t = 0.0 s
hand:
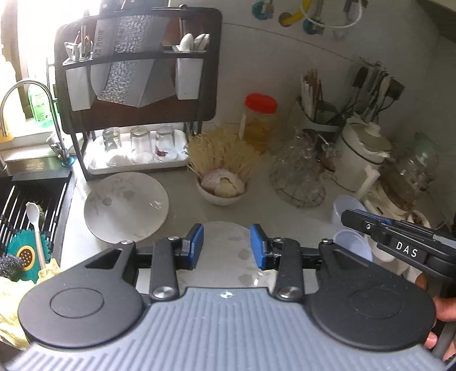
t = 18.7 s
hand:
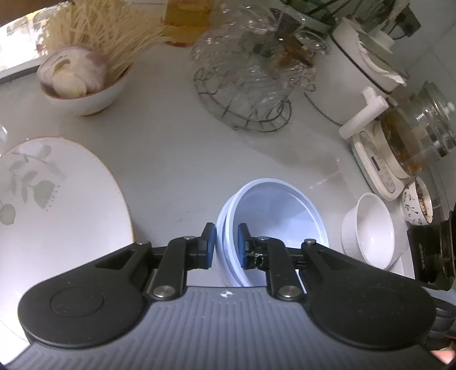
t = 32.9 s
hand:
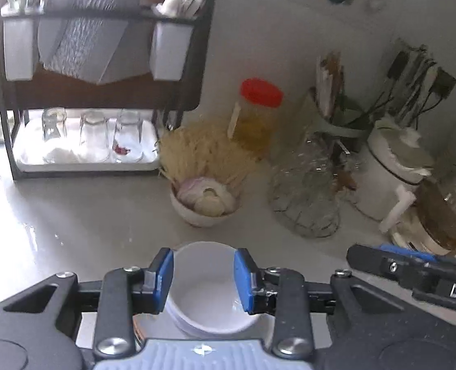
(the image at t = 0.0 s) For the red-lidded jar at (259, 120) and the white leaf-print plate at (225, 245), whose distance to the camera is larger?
The red-lidded jar is the more distant one.
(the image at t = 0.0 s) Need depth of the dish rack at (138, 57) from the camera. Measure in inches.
12 in from the camera.
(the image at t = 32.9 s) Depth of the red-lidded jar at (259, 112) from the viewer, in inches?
About 24 in from the camera.
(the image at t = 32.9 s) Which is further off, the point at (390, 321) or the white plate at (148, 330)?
It's the white plate at (148, 330).
